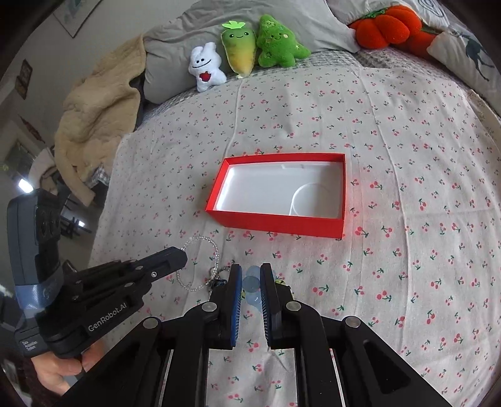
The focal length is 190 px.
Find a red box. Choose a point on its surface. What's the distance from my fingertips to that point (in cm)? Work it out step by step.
Where the fingertips would meet: at (253, 273), depth ~ 12.9 cm
Red box: at (249, 197), depth ~ 26.4 cm
Forward = object depth - fingertip depth = 26.4 - 12.9 = 13.5 cm
Right of the fingertips ~ -0.4 cm
Down from the fingertips ~ -6.9 cm
Distance = sqrt(forward**2 + right**2 + down**2) = sqrt(13.5**2 + (-0.4)**2 + (-6.9)**2) = 15.2 cm
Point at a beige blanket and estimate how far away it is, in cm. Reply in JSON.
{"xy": [110, 106], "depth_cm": 61.6}
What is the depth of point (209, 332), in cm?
6.9
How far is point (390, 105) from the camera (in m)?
0.260
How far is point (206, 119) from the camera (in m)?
0.430
